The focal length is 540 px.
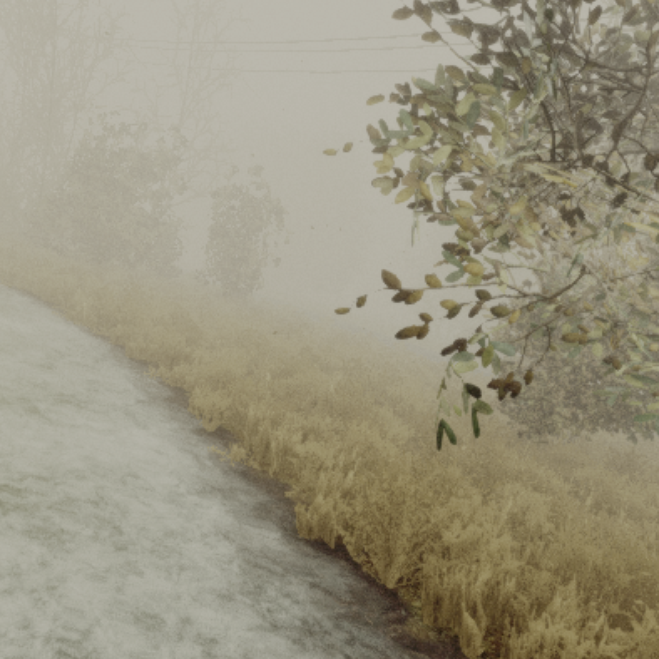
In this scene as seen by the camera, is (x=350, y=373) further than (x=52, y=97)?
No

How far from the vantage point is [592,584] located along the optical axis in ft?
14.6

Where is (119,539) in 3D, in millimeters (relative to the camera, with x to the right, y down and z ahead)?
(-1508, 1472, 4019)

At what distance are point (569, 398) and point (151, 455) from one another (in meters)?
7.17

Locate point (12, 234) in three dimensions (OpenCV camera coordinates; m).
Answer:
(-10.42, -3.14, 16.97)

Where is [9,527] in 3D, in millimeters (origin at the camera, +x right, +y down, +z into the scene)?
(-2203, 1334, 3817)

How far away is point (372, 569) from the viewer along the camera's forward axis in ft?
14.0

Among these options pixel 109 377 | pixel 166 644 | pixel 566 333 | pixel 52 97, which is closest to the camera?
pixel 166 644

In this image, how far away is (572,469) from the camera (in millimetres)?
8036

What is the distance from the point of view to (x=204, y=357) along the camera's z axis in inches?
341

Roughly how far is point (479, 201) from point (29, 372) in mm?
6102

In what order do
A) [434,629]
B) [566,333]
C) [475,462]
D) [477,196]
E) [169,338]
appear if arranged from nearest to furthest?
[477,196]
[434,629]
[566,333]
[475,462]
[169,338]

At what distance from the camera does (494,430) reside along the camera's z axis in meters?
8.29

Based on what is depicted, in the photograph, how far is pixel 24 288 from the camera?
39.5 feet

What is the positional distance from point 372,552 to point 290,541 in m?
0.67

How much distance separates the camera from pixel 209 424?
6.42m

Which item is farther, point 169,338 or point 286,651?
point 169,338

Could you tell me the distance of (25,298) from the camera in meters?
11.2

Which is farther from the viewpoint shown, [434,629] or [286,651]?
[434,629]

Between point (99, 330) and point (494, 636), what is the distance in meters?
8.49

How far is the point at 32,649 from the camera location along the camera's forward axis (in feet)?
9.53

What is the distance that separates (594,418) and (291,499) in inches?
239
